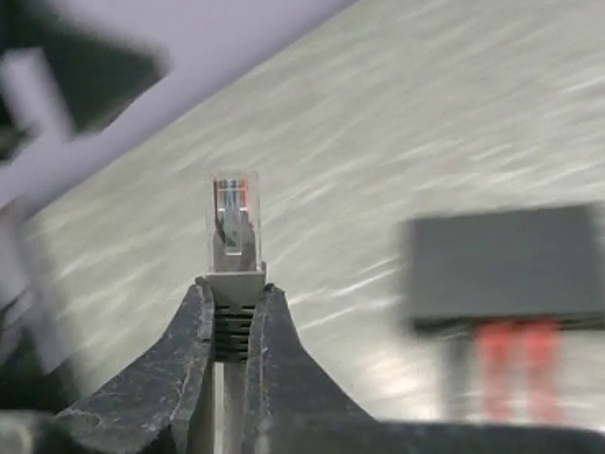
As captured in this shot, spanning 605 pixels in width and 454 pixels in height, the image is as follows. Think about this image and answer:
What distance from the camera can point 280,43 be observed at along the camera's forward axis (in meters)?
0.87

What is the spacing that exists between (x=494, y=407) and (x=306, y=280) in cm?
19.6

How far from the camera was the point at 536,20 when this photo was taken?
0.71m

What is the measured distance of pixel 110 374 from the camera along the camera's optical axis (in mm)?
593

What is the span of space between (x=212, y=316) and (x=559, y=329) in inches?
16.91

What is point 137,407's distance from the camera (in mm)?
79

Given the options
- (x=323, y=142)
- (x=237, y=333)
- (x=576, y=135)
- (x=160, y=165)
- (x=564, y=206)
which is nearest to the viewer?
(x=237, y=333)

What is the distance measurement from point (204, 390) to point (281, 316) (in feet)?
0.12

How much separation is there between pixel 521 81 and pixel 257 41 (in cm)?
35.3

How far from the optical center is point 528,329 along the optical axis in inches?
19.58

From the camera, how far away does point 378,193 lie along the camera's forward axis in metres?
0.63

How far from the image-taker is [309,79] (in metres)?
0.77

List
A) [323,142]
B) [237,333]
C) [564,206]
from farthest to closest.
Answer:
[323,142] > [564,206] > [237,333]

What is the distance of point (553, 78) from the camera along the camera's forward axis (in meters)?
0.65

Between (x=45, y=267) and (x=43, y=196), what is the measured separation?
0.466 ft

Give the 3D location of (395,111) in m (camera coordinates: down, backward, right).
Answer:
(-0.123, -0.692, 0.097)

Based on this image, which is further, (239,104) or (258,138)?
(239,104)

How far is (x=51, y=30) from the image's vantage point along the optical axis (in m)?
0.31

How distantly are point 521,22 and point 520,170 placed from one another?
0.708 ft

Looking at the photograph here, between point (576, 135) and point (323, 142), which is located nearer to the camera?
point (576, 135)

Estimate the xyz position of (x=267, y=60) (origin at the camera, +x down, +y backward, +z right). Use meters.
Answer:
(-0.213, -0.822, -0.046)

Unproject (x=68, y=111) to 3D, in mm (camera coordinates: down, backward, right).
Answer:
(-59, -322, -119)

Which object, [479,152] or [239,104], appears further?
[239,104]
